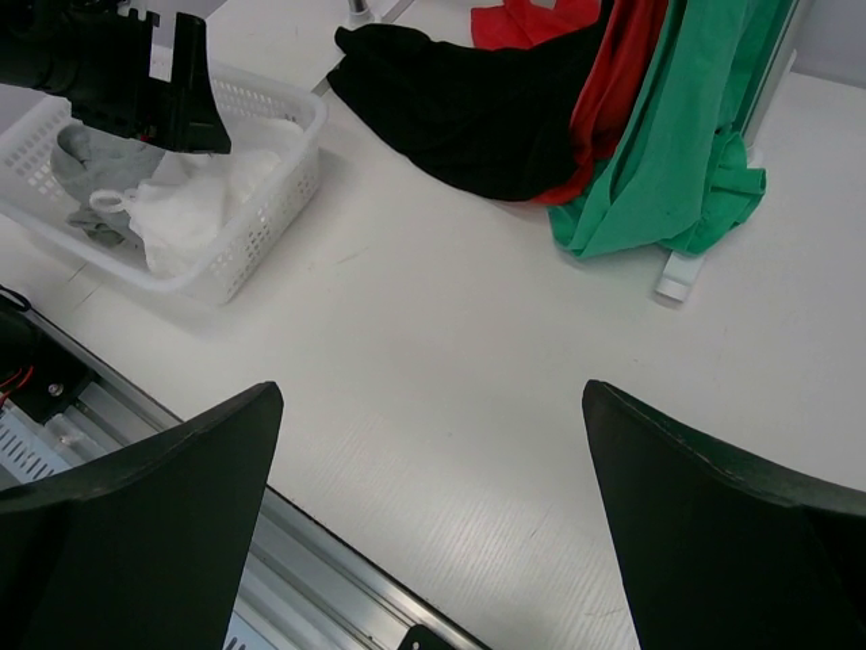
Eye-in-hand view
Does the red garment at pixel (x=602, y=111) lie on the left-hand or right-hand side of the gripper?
right
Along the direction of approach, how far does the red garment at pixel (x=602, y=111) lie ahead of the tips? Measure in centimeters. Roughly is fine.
approx. 33 cm
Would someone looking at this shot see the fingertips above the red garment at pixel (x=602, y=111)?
no
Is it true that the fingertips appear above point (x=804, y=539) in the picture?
yes
